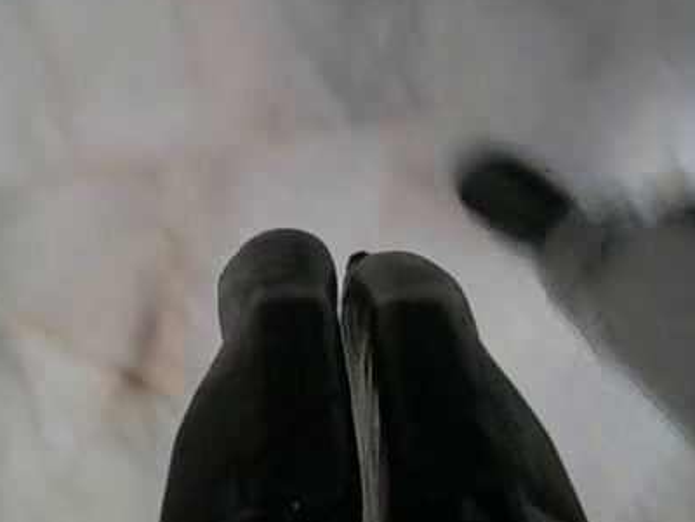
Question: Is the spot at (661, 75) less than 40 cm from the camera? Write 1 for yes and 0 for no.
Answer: 0

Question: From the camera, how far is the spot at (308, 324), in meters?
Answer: Estimated at 0.07 m.

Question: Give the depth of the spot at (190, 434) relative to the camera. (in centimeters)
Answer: 7 cm, roughly.

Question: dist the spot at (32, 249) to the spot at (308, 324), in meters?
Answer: Roughly 0.75 m.

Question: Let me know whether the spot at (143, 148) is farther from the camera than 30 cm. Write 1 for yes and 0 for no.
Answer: 1

